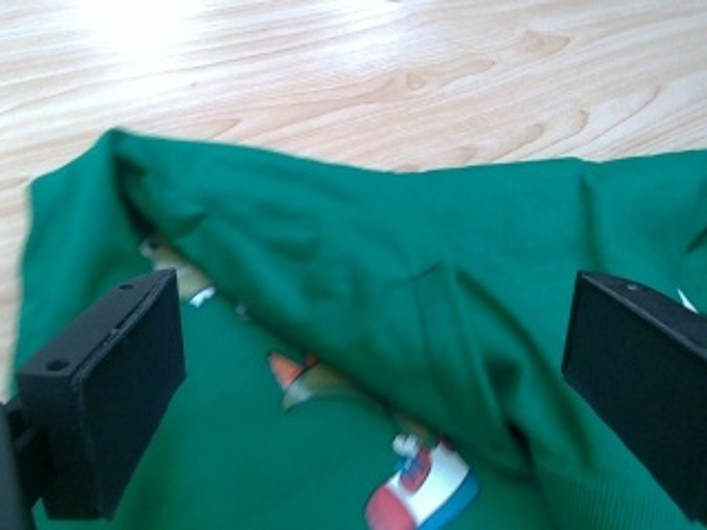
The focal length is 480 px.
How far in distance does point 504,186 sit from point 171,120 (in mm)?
162

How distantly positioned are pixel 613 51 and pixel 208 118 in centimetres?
26.5

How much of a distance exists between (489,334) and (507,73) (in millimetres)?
207

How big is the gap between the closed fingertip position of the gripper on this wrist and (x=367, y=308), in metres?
0.039

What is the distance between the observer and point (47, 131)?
219mm

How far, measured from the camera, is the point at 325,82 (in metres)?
0.265

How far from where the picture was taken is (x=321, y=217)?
16.7 cm

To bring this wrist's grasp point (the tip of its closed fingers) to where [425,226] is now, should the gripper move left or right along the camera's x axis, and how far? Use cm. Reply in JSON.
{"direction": "right", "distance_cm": 2.0}

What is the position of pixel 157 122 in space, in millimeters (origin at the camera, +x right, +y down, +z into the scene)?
(-97, -70, 232)

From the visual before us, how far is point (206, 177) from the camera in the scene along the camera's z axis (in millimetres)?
172

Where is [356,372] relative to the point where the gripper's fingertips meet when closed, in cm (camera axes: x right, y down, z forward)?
(-0.3, 2.7, 4.3)

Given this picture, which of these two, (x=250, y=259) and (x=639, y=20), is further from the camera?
(x=639, y=20)

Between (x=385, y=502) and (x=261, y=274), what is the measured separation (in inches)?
3.29

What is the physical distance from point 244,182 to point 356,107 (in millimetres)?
108

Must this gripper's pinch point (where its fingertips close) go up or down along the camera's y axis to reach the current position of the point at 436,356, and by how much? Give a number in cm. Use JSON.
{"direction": "down", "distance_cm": 2.0}

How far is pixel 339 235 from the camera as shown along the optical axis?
16.2 centimetres

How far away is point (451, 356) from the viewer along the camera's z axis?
0.142 meters

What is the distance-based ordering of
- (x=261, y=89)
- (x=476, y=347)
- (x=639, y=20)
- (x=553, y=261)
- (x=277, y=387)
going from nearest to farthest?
(x=476, y=347)
(x=277, y=387)
(x=553, y=261)
(x=261, y=89)
(x=639, y=20)

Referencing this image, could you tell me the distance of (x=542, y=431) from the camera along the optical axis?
0.139 m

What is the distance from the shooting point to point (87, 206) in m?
0.149

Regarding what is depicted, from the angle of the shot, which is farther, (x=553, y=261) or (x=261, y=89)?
(x=261, y=89)

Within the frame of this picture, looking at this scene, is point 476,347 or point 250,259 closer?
point 476,347

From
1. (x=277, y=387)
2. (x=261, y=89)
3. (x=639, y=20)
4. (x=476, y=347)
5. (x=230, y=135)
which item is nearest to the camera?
(x=476, y=347)

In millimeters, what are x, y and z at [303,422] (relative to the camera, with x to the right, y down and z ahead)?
(-17, 53, 159)

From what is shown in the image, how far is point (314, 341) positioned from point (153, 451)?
0.061 m

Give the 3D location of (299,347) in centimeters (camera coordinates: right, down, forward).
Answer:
(-2.0, 3.0, 17.1)

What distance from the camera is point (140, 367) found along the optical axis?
78 millimetres
